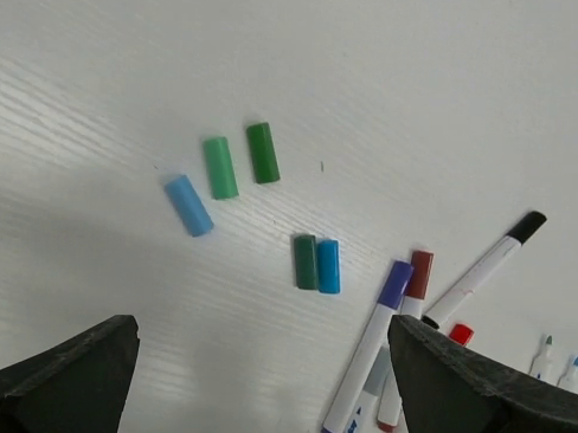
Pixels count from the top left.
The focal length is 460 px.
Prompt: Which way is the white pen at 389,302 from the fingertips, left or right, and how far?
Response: Right: 2.9 in

